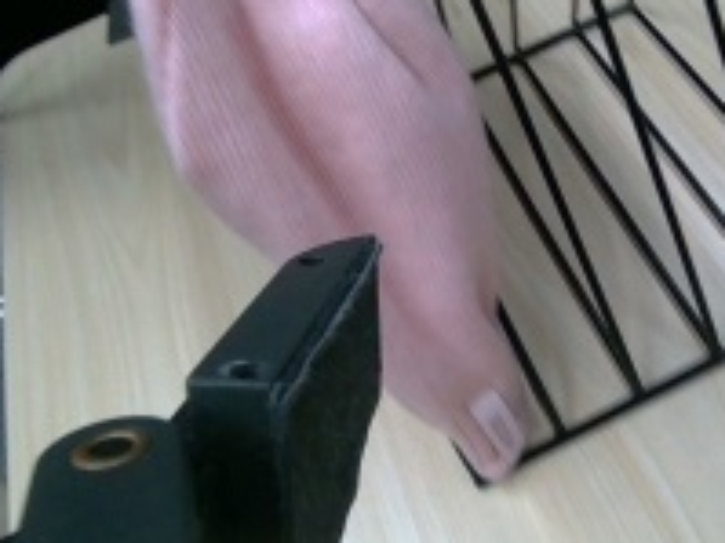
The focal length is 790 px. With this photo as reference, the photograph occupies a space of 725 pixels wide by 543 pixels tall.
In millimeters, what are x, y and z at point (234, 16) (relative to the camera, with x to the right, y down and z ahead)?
(-27, -55, 177)

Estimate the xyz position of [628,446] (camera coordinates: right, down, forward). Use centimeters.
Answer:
(9.1, 6.0, 26.1)

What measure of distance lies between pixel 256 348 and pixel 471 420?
6.88 inches

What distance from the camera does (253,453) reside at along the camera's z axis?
2.89 inches

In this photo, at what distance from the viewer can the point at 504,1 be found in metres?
0.40

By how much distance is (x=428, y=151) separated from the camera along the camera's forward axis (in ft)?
0.63

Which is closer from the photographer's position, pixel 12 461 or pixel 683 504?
pixel 683 504

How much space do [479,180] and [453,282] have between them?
0.092ft

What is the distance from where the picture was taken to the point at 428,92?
190mm

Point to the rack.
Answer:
[664,162]

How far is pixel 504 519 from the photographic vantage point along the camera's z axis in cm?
26.6

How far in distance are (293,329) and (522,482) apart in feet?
0.69

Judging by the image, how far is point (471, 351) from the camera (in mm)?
228

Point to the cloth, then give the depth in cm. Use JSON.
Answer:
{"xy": [282, 71], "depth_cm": 18.3}

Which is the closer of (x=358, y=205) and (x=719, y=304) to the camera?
(x=358, y=205)

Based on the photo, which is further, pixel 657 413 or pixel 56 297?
pixel 56 297

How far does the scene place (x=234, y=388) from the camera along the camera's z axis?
0.07m

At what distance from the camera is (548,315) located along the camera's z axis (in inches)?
11.81

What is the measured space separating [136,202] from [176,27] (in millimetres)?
255
